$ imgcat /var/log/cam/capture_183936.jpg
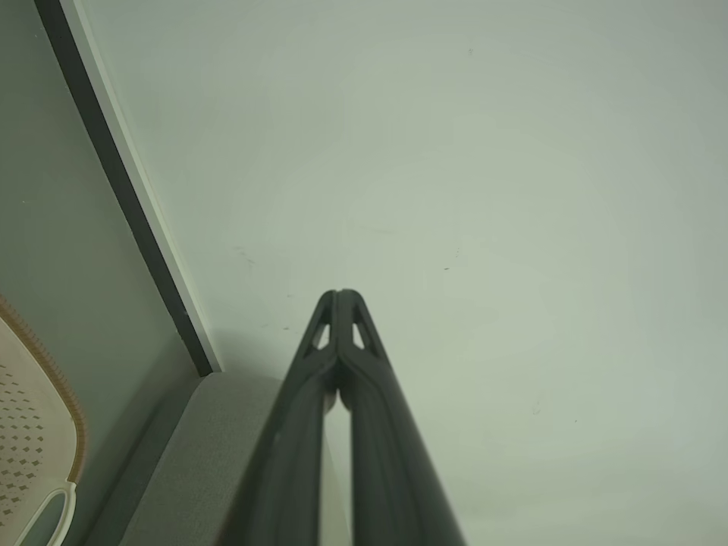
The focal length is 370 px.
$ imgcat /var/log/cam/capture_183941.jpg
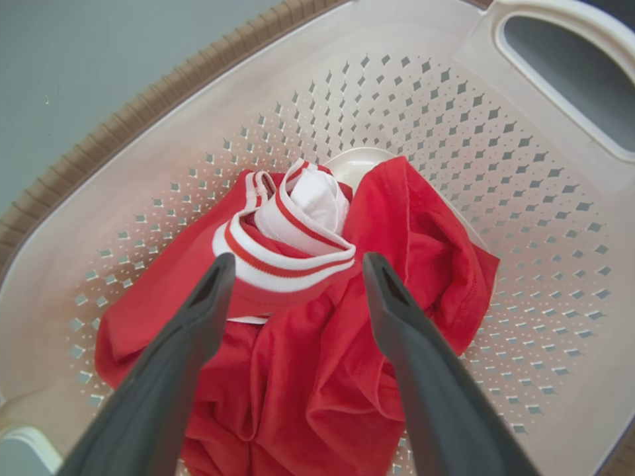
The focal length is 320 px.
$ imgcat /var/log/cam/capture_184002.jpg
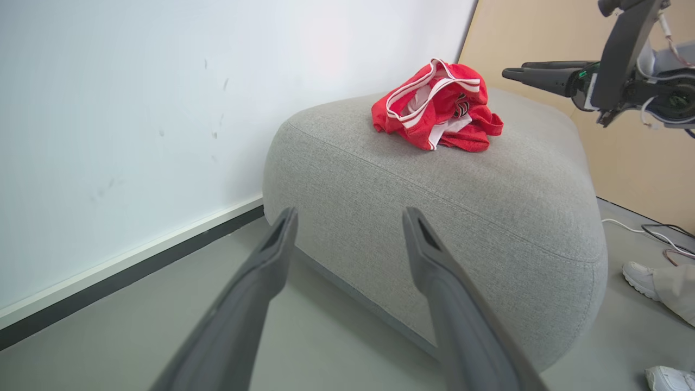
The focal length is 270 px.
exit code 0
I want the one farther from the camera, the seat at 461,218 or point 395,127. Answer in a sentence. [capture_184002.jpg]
That would be point 395,127.
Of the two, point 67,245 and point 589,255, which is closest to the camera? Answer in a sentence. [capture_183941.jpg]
Point 67,245 is nearer the lens.
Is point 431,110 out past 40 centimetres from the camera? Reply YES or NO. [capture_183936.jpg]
YES.
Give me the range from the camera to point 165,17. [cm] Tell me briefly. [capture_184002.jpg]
Somewhere near 35.4 centimetres.
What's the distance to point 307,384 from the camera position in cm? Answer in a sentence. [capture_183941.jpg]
It's about 17.4 centimetres away.
